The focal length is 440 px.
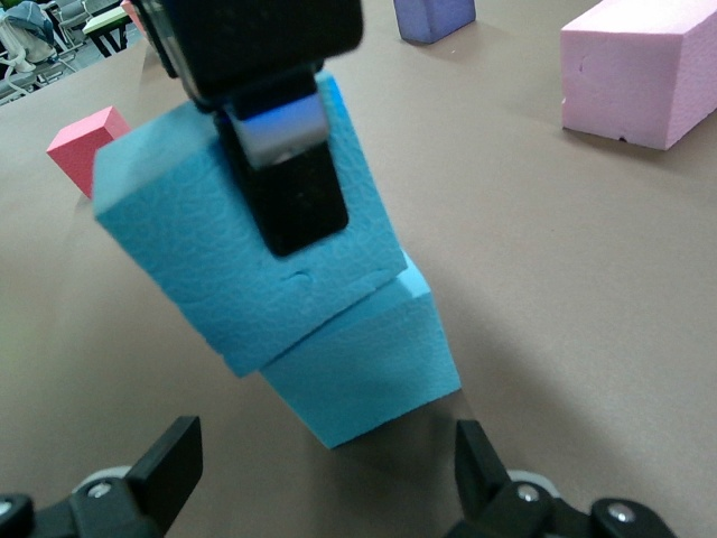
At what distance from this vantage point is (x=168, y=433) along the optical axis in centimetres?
13.4

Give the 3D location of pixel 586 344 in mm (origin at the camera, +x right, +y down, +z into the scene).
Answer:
(89, 29, 171)

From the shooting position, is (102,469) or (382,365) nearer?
(382,365)

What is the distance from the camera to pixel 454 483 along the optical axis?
15.2 cm

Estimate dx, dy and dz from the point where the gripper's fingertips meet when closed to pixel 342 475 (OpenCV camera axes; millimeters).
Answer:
(3, 19, 2)

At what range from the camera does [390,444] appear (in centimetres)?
16.9

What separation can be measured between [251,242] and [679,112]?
233 millimetres

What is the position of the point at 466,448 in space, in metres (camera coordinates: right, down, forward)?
(0.032, 0.054, 0.131)

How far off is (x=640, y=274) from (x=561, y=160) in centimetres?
9.5

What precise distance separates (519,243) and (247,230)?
15.7cm

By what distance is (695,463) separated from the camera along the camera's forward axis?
5.26 inches

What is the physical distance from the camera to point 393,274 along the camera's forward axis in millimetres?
133

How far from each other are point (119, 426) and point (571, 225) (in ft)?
0.825

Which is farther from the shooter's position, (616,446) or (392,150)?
(392,150)

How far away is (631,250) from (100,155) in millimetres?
209

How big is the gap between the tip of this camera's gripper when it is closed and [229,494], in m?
0.055

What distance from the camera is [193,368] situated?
232 mm

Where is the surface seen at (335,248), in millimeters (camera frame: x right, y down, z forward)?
(-7, -6, 118)

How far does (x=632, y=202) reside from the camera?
215mm

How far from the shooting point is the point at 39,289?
348mm

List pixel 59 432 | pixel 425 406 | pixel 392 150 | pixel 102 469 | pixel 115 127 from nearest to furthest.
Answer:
pixel 425 406
pixel 102 469
pixel 59 432
pixel 392 150
pixel 115 127

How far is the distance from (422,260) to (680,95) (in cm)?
15.1

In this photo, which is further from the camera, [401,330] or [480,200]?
[480,200]

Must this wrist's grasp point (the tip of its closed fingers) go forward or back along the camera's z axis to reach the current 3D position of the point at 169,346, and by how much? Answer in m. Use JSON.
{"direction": "forward", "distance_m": 0.086}

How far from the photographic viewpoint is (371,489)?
15.9cm

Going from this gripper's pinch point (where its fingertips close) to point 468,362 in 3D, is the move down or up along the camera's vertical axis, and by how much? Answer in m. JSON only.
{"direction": "up", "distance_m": 0.021}

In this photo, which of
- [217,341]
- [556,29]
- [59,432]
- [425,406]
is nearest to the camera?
[217,341]
